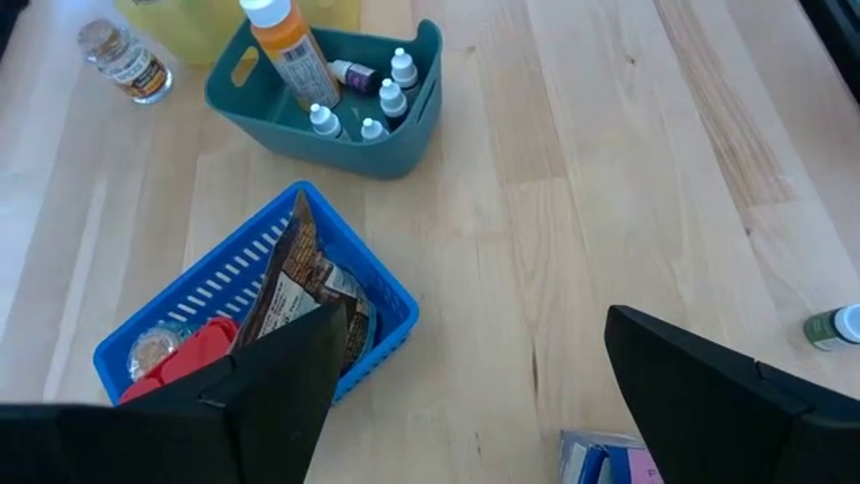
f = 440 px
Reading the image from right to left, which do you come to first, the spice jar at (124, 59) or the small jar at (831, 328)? The small jar.
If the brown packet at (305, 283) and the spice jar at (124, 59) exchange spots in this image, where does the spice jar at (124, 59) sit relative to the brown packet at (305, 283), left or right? Right.
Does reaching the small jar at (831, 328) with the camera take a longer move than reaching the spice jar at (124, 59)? No.
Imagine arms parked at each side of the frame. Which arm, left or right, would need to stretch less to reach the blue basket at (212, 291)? Left.
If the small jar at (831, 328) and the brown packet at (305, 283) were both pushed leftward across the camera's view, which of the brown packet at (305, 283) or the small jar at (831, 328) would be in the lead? The brown packet.
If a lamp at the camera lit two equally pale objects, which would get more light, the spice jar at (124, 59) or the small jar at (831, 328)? The small jar.
